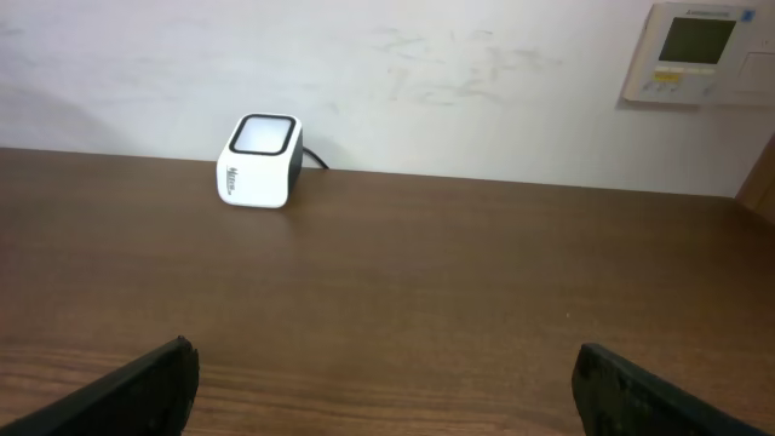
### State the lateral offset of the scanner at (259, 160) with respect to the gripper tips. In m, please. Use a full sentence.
The left/right displacement of the scanner at (259, 160) relative to the tool tip is 0.156 m left.

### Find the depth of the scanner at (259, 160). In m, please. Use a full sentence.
The scanner at (259, 160) is at a depth of 0.484 m.

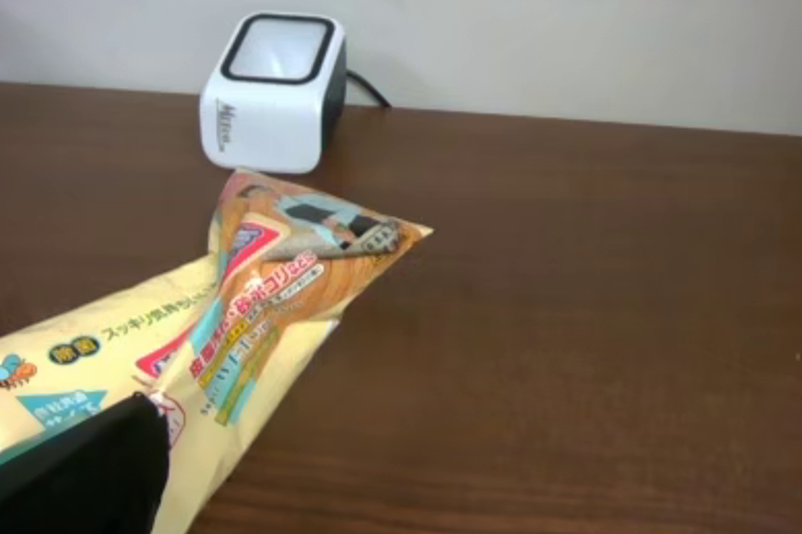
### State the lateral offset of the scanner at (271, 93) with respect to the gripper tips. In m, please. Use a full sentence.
The left/right displacement of the scanner at (271, 93) relative to the tool tip is 0.156 m left.

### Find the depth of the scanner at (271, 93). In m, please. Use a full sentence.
The scanner at (271, 93) is at a depth of 0.479 m.

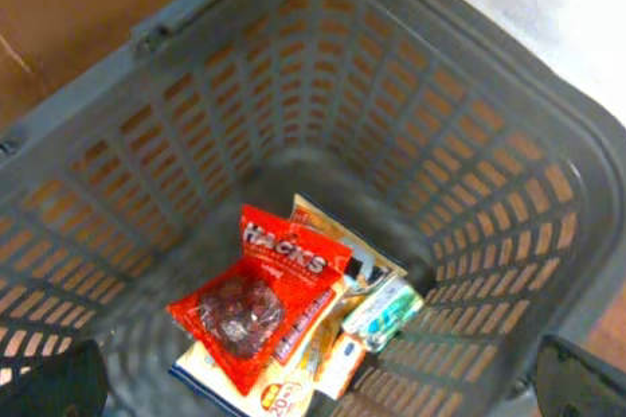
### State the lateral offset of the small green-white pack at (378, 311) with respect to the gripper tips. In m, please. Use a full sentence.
The left/right displacement of the small green-white pack at (378, 311) relative to the tool tip is 0.052 m right.

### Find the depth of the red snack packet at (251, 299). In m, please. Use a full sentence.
The red snack packet at (251, 299) is at a depth of 0.411 m.

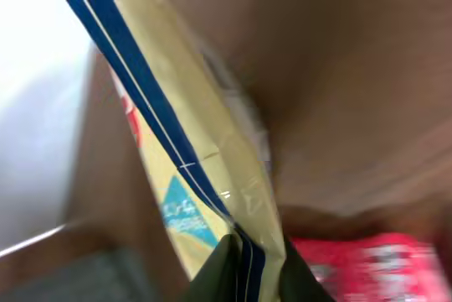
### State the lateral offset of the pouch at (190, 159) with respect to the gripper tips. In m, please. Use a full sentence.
The left/right displacement of the pouch at (190, 159) relative to the tool tip is 0.017 m left.

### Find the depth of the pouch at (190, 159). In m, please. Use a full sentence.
The pouch at (190, 159) is at a depth of 0.074 m.

